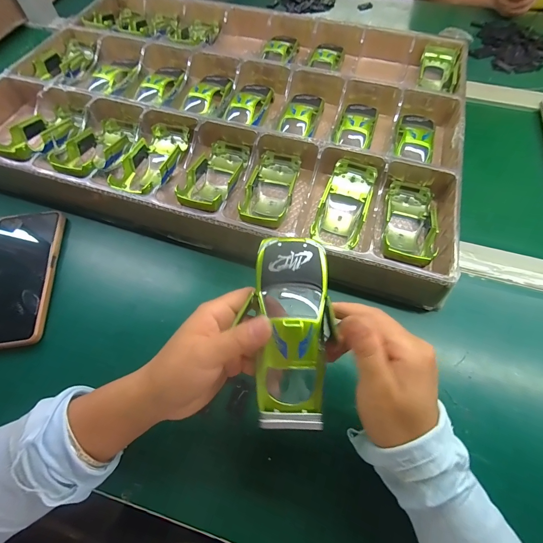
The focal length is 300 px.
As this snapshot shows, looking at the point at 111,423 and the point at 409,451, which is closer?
the point at 409,451

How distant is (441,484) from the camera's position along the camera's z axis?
0.183 meters

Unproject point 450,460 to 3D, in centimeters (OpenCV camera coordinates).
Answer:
(10.8, 11.4, 18.3)

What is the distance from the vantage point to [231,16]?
1.762 feet

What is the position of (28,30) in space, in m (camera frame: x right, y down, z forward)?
(-0.481, -0.476, 0.596)

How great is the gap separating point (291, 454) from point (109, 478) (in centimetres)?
15.8

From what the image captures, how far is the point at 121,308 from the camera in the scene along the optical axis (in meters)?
0.329

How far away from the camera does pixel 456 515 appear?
7.15 inches

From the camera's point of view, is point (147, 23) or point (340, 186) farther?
point (147, 23)

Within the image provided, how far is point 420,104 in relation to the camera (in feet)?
1.475

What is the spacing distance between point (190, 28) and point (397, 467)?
709 mm

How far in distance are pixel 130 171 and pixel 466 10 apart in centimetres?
78.2

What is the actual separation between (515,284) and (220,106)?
1.468ft

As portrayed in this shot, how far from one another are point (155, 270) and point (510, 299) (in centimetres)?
39.3

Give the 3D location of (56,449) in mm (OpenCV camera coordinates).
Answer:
(-149, 123, 209)

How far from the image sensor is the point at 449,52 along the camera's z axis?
48.5 centimetres

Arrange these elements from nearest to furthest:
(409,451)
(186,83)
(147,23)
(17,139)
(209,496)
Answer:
1. (409,451)
2. (209,496)
3. (17,139)
4. (186,83)
5. (147,23)

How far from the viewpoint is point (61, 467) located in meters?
0.211

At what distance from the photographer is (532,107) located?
47.7 cm

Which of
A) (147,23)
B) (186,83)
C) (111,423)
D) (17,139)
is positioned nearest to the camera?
(111,423)

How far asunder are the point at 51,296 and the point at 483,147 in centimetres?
61.7

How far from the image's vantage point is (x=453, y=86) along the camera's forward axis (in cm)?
45.1

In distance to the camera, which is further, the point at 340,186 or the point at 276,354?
the point at 340,186
